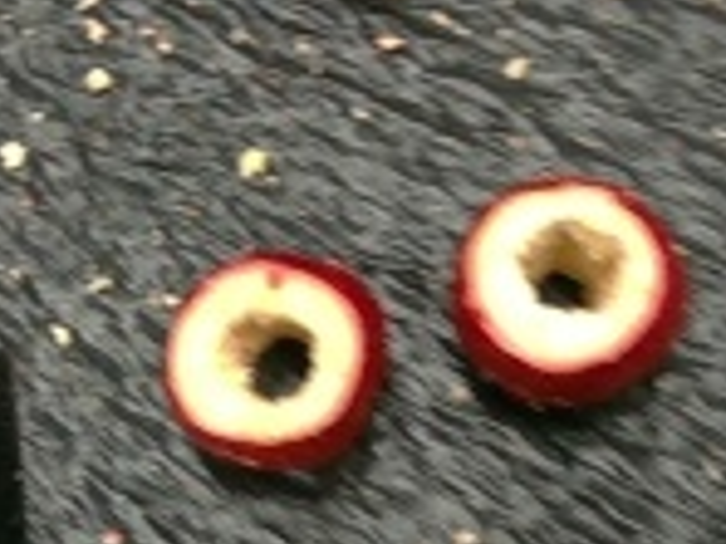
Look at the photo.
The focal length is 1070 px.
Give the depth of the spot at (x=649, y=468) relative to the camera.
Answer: 14.5 cm
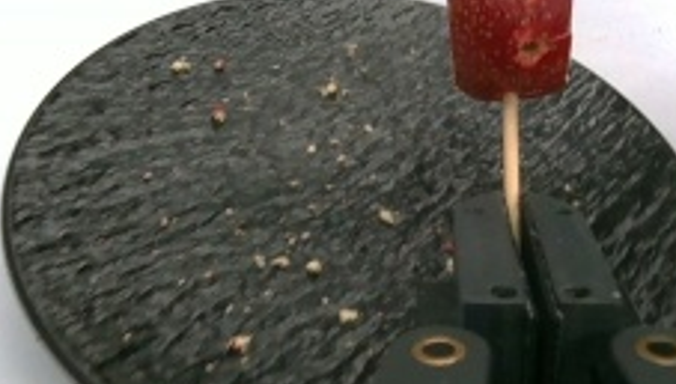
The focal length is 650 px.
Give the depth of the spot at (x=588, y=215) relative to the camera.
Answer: 20.6 cm
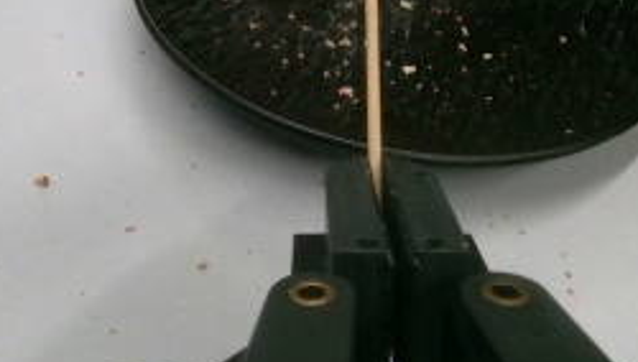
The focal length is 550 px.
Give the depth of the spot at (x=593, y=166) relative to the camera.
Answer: 18.6 cm
